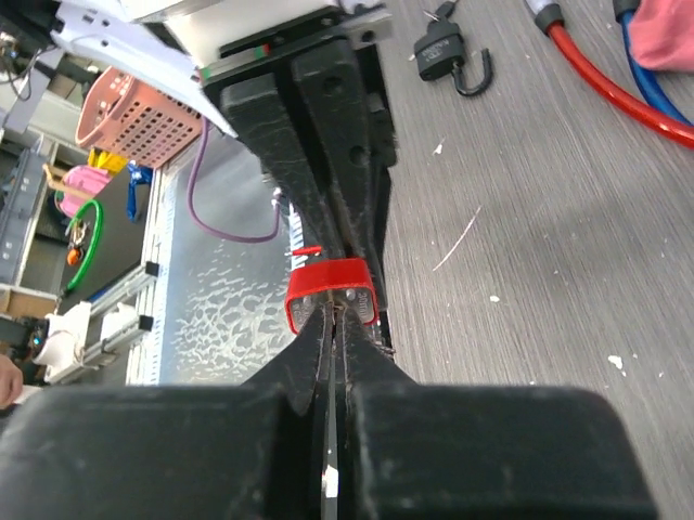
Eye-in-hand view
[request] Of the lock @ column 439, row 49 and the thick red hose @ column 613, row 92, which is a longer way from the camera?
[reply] In terms of distance to the camera, between the lock @ column 439, row 49 and the thick red hose @ column 613, row 92 the larger belongs to the lock.
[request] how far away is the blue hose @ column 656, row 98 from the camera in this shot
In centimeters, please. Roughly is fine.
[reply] The z-distance from the camera to the blue hose @ column 656, row 98 is 34 centimeters.
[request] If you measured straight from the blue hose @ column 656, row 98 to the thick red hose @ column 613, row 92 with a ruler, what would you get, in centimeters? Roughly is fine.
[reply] The segment joining the blue hose @ column 656, row 98 and the thick red hose @ column 613, row 92 has a length of 3 centimeters.
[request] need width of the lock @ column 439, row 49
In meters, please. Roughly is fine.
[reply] Side to side, the width of the lock @ column 439, row 49 is about 0.06 meters.
